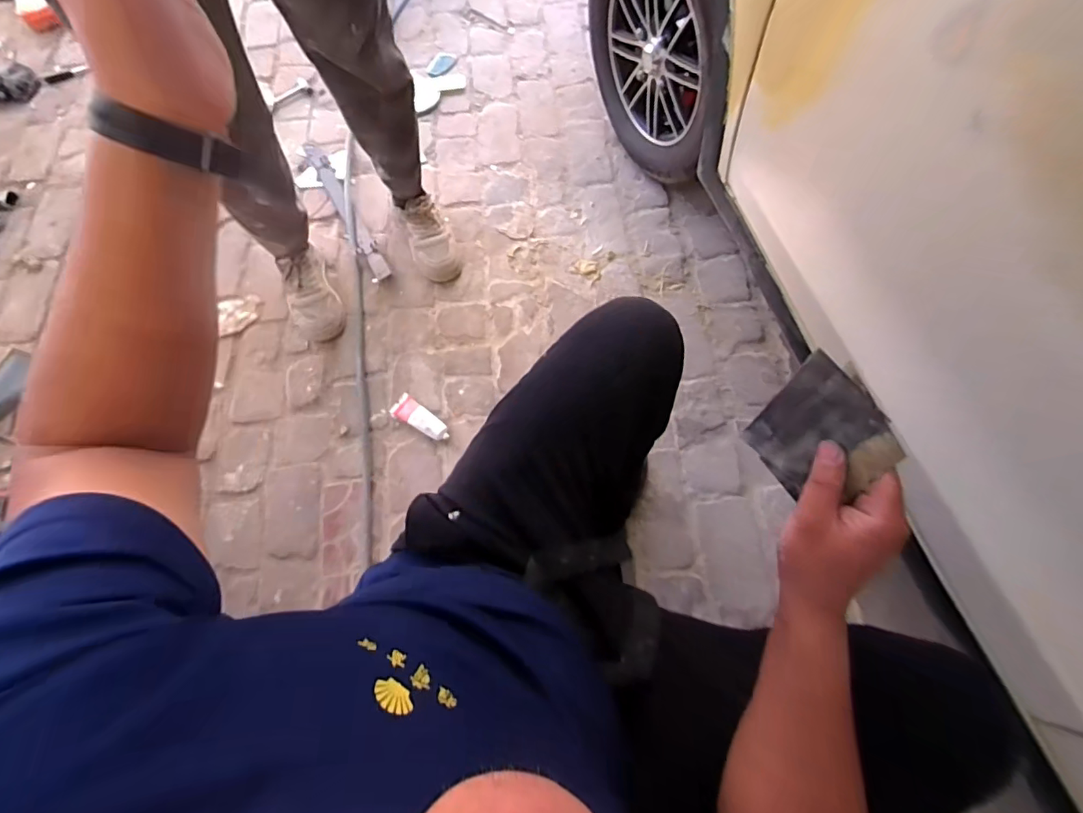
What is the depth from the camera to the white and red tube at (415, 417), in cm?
103.7
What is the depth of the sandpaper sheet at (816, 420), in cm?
40.6
